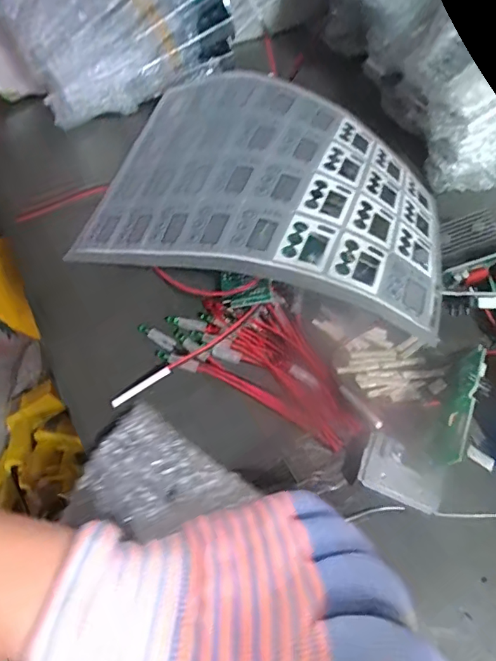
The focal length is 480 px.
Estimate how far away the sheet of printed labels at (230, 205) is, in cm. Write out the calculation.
Edge pixels: (69, 250), (438, 333)
Actual span ≈ 27.0 cm
Span in pixels = sqrt((438 - 69)^2 + (333 - 250)^2) = 378 px
Distance from the camera = focal length * actual span / span in pixels = 480 * 27.0 / 378 = 34.3 cm
